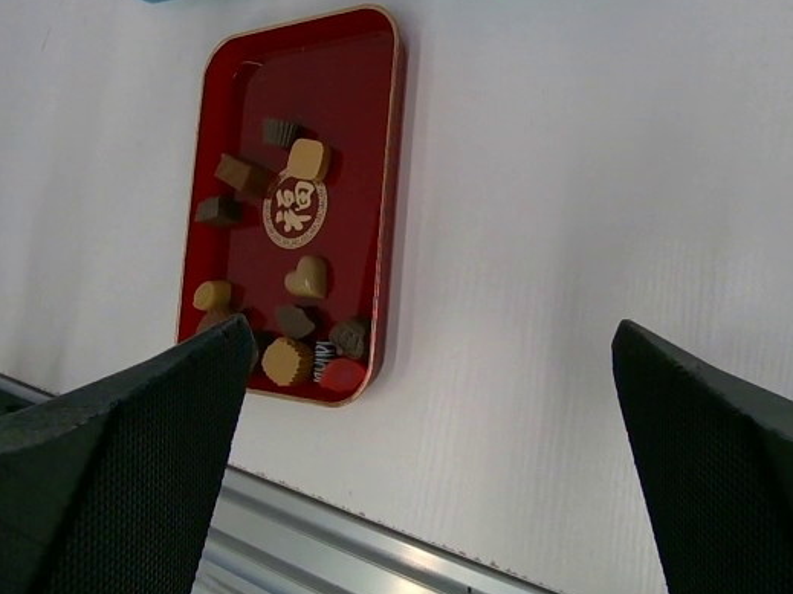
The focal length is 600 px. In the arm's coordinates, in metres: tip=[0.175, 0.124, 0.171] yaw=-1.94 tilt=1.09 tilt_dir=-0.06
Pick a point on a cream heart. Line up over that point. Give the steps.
Cream heart: pixel (307, 281)
Going straight down, the gripper lands at: (604, 336)
Offset right in the image ≈ -0.177 m
Offset up in the image ≈ 0.032 m
Image right, in the arm's axes = (cos(yaw), sin(yaw)) = (cos(-1.94), sin(-1.94)) = (-0.361, -0.933)
Image up, in the arm's axes = (-sin(yaw), cos(yaw)) = (0.933, -0.361)
Move = offset right × image right + offset up × image up = -0.177 × (-0.361, -0.933) + 0.032 × (0.933, -0.361) = (0.094, 0.154) m
Target = tip + move = (0.175, 0.124) + (0.094, 0.154) = (0.269, 0.278) m
Distance to move = √(0.094² + 0.154²) = 0.180 m
Lined up before the move (within 0.02 m)? 0.180 ≥ 0.02, so no
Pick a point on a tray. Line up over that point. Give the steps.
Tray: pixel (327, 72)
Going straight down, the gripper lands at: (604, 336)
Offset right in the image ≈ -0.176 m
Offset up in the image ≈ 0.171 m
Image right, in the arm's axes = (cos(yaw), sin(yaw)) = (cos(-1.94), sin(-1.94)) = (-0.361, -0.933)
Image up, in the arm's axes = (-sin(yaw), cos(yaw)) = (0.933, -0.361)
Move = offset right × image right + offset up × image up = -0.176 × (-0.361, -0.933) + 0.171 × (0.933, -0.361) = (0.223, 0.102) m
Target = tip + move = (0.175, 0.124) + (0.223, 0.102) = (0.398, 0.226) m
Distance to move = √(0.223² + 0.102²) = 0.245 m
Lined up before the move (within 0.02 m)? 0.245 ≥ 0.02, so no
